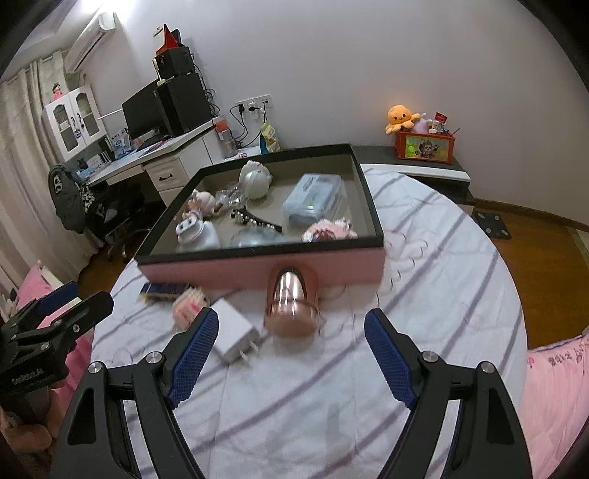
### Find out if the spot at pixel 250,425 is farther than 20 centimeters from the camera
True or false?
False.

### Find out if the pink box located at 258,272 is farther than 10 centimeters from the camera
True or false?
True.

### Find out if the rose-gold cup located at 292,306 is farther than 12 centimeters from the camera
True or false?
True.

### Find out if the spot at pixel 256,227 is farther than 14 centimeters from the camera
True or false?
True.

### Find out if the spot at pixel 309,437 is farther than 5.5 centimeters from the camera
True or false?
True.

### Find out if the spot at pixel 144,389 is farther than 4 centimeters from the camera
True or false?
True.

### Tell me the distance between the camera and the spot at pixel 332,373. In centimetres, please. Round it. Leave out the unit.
16

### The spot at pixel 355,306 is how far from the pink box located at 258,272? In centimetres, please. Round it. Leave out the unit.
10

